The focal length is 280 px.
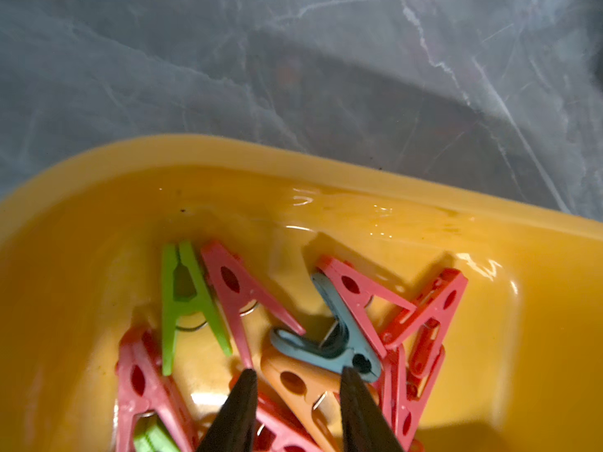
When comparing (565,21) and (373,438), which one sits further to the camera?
(565,21)

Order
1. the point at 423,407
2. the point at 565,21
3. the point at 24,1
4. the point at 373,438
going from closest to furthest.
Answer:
the point at 373,438 < the point at 24,1 < the point at 423,407 < the point at 565,21

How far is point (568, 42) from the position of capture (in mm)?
177

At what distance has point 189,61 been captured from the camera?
0.381 feet

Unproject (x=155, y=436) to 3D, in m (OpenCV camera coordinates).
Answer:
(-0.057, 0.077, 0.109)

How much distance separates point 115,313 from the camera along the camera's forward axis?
0.359 feet

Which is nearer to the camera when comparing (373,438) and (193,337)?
(373,438)

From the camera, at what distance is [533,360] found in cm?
16.1

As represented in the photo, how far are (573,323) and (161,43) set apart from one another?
0.23m

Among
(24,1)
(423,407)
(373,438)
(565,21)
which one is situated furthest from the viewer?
(565,21)

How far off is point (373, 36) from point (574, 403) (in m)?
0.20

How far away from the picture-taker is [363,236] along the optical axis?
0.14m

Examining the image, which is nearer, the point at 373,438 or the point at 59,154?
the point at 373,438

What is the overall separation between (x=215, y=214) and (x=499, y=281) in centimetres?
16.7

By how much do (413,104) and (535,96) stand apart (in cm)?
9.1

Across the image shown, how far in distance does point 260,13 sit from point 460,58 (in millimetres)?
112

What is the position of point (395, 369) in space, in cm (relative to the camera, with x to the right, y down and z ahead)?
(4.7, 6.8, 14.0)

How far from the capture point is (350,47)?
0.14m

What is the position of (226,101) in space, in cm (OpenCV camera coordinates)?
(-3.3, -5.1, 12.1)

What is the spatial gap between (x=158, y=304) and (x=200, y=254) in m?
0.03

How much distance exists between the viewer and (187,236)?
0.380ft

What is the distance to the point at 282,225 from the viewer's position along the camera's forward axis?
0.13 m

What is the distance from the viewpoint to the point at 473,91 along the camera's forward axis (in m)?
0.16
